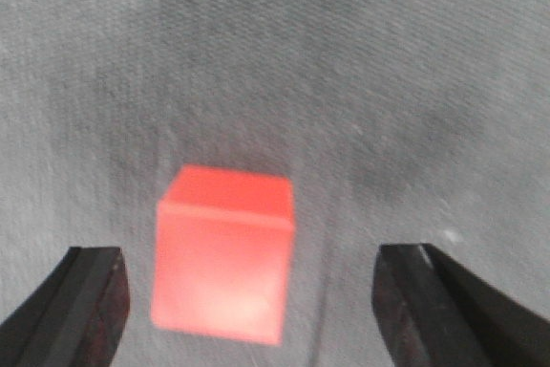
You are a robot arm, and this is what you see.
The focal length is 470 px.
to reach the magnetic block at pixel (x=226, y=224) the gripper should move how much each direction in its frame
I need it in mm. left 4, up 14, back 3
